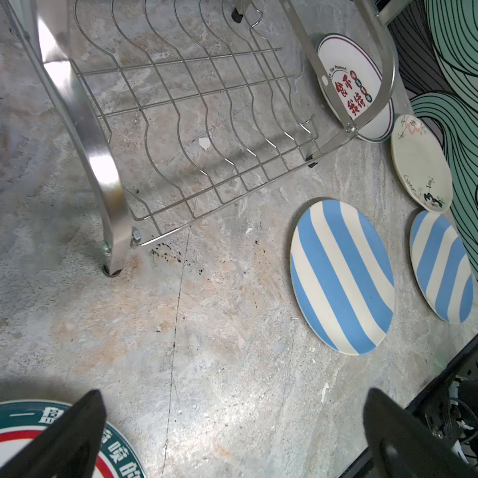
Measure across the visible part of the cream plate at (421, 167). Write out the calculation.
True span ≈ 19.7 cm
Edges: (400, 115), (439, 212)
Span in pixels = √((439 - 400)² + (212 - 115)²) = 105 px
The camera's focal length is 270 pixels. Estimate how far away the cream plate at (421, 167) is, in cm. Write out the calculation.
Depth = focal length · true span / span in pixels = 270 · 19.7 / 105 = 50.7 cm
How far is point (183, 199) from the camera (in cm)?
29.3
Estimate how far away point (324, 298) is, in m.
0.36
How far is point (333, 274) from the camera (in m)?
0.38
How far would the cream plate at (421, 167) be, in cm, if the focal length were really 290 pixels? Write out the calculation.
Depth = focal length · true span / span in pixels = 290 · 19.7 / 105 = 54.4 cm
